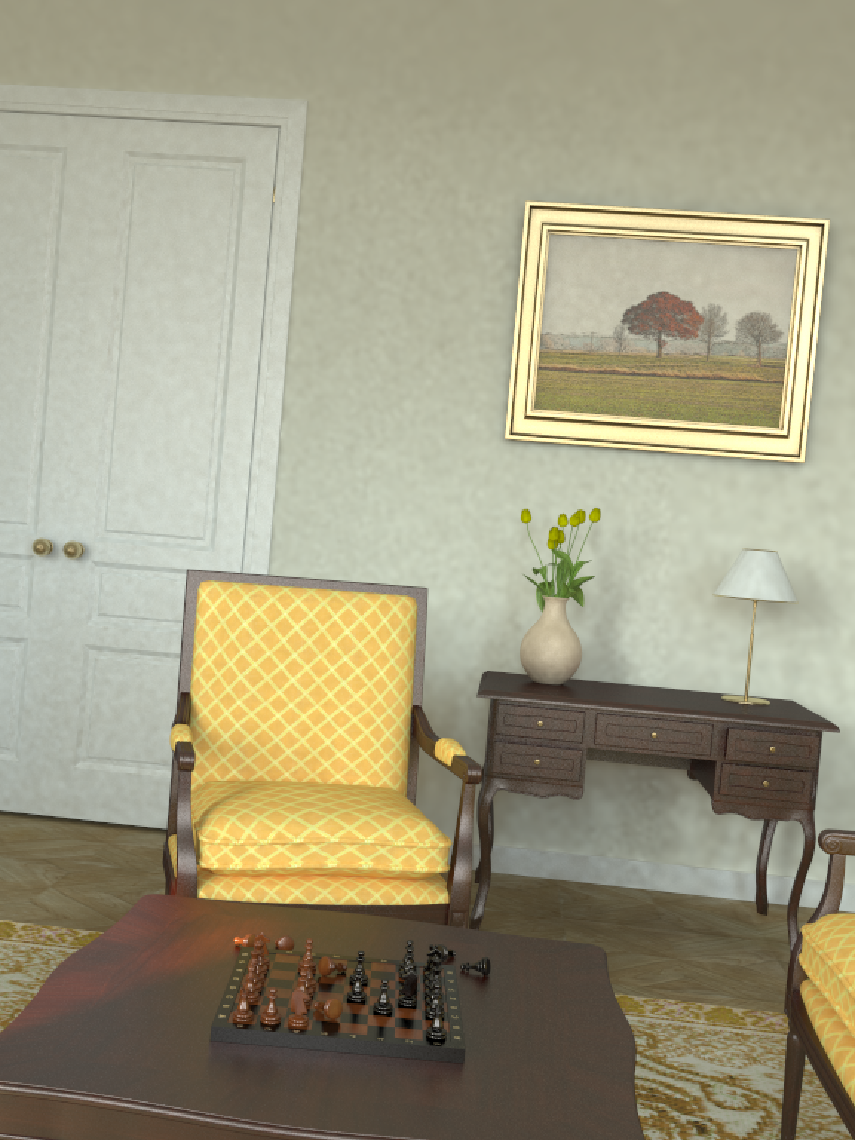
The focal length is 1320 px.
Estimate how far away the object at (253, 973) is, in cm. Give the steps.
Endpoints: (262, 939), (247, 998)
True size ≈ 9.3 cm
Size in the image = sqrt((262 - 247)^2 + (998 - 939)^2) = 61 px
Distance = focal length * true size / size in the image = 1320 * 9.3 / 61 = 201.2 cm
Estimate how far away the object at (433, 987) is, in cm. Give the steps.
Endpoints: (432, 962), (434, 1004)
True size ≈ 6.4 cm
Size in the image = sqrt((434 - 432)^2 + (1004 - 962)^2) = 42 px
Distance = focal length * true size / size in the image = 1320 * 6.4 / 42 = 201.1 cm
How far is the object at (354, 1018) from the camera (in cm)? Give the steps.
Endpoints: (219, 999), (464, 1020)
True size ≈ 37.9 cm
Size in the image = sqrt((464 - 219)^2 + (1020 - 999)^2) = 246 px
Distance = focal length * true size / size in the image = 1320 * 37.9 / 246 = 203.4 cm
